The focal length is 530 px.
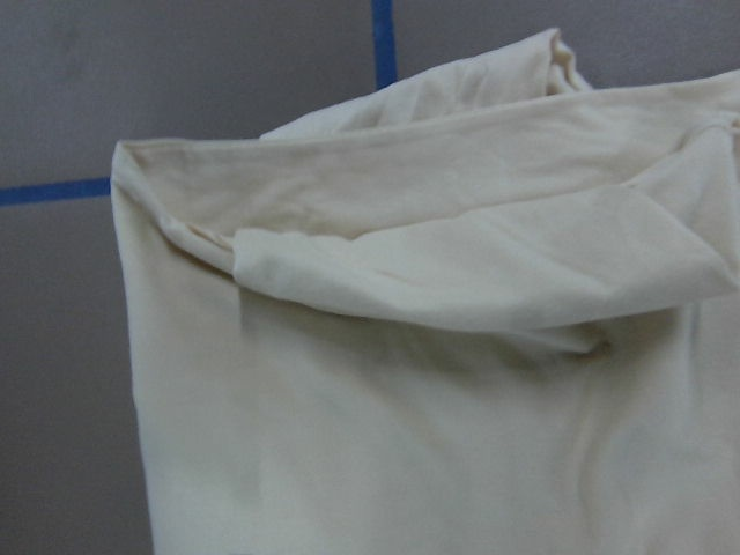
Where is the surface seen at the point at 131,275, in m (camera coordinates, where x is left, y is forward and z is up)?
(0.105, 0.234, 0.000)

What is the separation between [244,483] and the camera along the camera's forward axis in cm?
22.4

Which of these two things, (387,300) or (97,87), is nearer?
(387,300)

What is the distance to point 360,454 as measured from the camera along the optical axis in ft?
0.72

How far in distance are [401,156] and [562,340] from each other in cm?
10.0

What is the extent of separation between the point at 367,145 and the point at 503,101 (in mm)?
60

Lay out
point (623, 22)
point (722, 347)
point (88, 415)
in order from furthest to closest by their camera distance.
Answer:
point (88, 415) → point (623, 22) → point (722, 347)

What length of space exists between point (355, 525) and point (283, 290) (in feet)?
0.33

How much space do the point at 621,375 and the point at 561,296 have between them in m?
0.04

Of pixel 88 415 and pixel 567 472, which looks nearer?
pixel 567 472

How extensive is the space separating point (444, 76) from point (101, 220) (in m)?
0.18

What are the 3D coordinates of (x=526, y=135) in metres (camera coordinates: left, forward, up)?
(-0.064, 0.221, 0.058)

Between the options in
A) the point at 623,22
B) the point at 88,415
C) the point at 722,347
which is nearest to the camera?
the point at 722,347

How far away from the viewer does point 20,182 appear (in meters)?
0.29

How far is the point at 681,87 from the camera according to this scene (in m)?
0.21

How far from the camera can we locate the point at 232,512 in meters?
0.22

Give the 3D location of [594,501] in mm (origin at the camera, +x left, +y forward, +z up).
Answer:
(-86, 206, -87)

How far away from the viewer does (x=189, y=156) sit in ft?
0.77

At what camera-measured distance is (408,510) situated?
0.21m

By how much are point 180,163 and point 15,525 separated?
7.93 inches

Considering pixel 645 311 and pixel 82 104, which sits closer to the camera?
pixel 645 311

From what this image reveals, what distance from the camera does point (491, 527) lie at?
0.21 metres

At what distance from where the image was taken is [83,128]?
28.1cm
